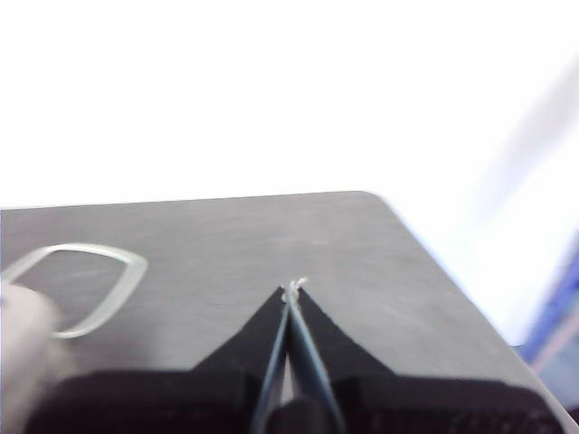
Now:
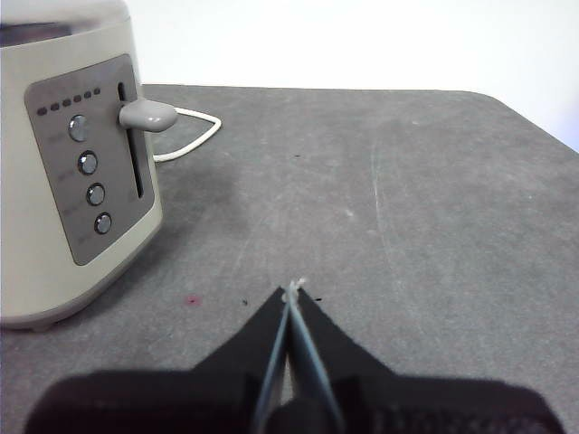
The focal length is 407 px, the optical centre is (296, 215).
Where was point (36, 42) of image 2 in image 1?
out of view
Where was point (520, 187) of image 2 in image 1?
[404, 327]
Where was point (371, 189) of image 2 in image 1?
hidden
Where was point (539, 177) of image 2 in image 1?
[419, 311]
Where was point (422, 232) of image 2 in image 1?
hidden
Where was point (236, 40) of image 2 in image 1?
[154, 163]
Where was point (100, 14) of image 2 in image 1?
[40, 344]
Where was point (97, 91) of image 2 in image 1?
hidden
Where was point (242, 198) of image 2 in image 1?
hidden
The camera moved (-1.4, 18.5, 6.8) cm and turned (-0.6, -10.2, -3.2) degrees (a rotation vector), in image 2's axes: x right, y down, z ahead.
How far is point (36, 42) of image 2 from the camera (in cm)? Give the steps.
In image 1: out of view, so can't triangulate
Depth: about 18.7 cm
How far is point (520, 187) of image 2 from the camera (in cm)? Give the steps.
In image 1: (404, 327)
Lens distortion: small
Without the rotation = (404, 327) rotated by (0.6, 10.2, 3.2) degrees = (479, 338)
Disparity in y = 338 - 187 = 151 px
Pixels from centre = 338 - 215 = 123 px
Depth = (focal length * move down - pixels from centre * move ahead) / disparity = (407 * 18.5 - 123 * 6.8) / 151 = (7529.5 - 836.4) / 151 = 6693.1 / 151 = 44.3 cm
